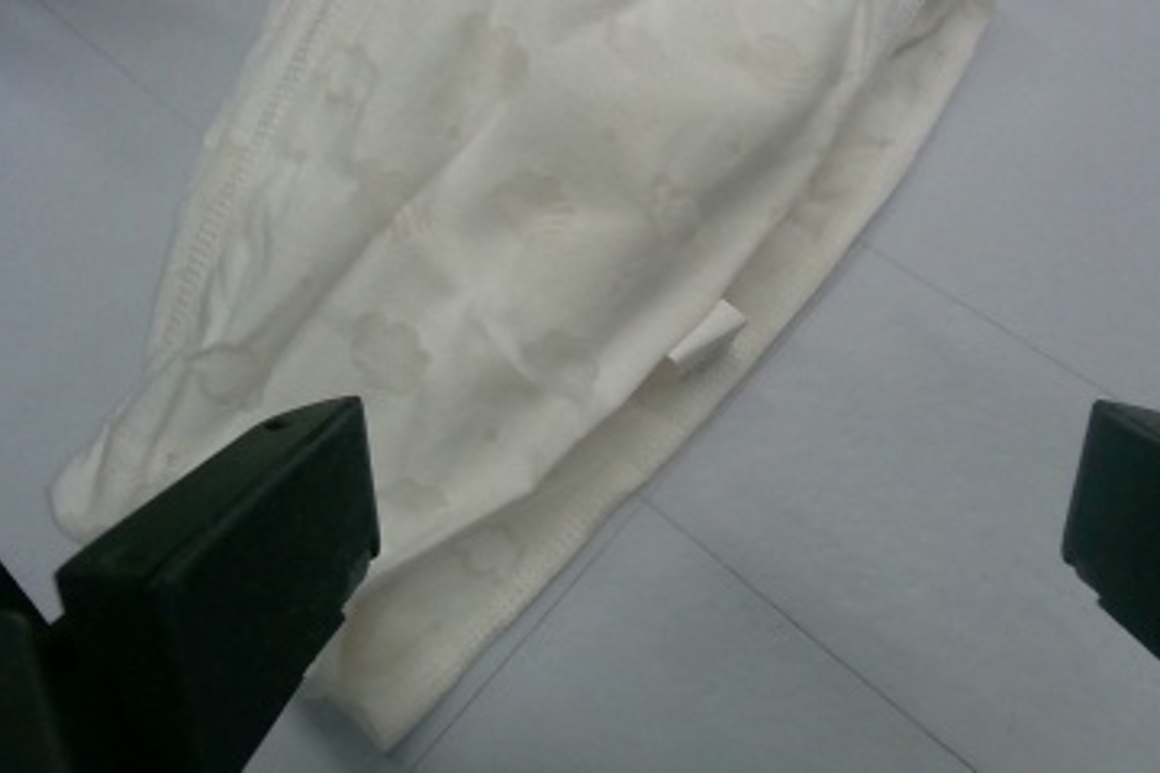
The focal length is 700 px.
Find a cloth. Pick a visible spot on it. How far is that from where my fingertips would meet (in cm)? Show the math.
Where the fingertips would meet: at (708, 426), depth ≈ 11.2 cm
Cloth: at (504, 178), depth ≈ 14.8 cm
Ahead = object depth - fingertip depth = 14.8 - 11.2 = 3.6 cm
Right of the fingertips ≈ -4.0 cm
Down from the fingertips ≈ -5.0 cm
Distance = sqrt(ahead^2 + right^2 + down^2) = sqrt(3.6^2 + (-4.0)^2 + (-5.0)^2) = 7.3 cm
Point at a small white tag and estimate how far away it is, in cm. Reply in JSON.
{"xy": [707, 339], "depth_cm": 15.5}
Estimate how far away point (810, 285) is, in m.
0.183
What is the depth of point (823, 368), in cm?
17.5
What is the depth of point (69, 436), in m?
0.173
